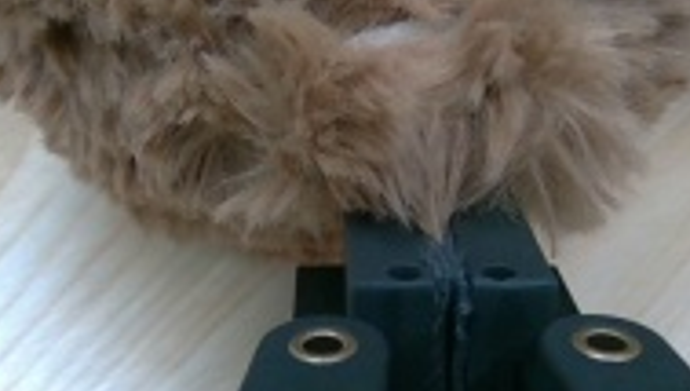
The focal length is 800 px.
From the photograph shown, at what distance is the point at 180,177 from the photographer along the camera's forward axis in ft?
0.386

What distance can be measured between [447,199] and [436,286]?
1.8cm

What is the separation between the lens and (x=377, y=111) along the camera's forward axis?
0.099m

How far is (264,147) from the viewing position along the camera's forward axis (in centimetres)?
10.9

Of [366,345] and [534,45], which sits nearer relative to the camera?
[366,345]

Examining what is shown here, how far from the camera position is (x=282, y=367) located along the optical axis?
7.5 centimetres

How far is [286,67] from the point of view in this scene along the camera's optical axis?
0.102 metres

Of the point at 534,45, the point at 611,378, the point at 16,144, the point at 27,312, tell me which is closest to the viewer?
the point at 611,378

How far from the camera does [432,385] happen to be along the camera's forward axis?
87mm

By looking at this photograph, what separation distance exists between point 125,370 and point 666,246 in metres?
0.119

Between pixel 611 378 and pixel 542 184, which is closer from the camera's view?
pixel 611 378

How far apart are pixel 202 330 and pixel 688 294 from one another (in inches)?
4.07

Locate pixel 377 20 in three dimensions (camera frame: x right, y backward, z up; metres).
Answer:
(0.004, -0.103, 0.022)

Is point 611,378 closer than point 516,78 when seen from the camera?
Yes

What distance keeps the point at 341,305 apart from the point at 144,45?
0.044 meters

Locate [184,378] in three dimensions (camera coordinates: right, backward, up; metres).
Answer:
(-0.032, -0.159, -0.037)

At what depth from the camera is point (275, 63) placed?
102 mm

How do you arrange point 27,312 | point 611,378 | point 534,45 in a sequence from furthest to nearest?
point 27,312 > point 534,45 > point 611,378

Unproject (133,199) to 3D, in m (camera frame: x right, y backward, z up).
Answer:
(-0.034, -0.127, -0.001)

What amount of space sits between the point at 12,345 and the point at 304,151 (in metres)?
0.095

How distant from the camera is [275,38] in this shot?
101 mm

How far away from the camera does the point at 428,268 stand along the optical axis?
9.0 cm

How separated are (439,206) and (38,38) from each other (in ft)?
0.207
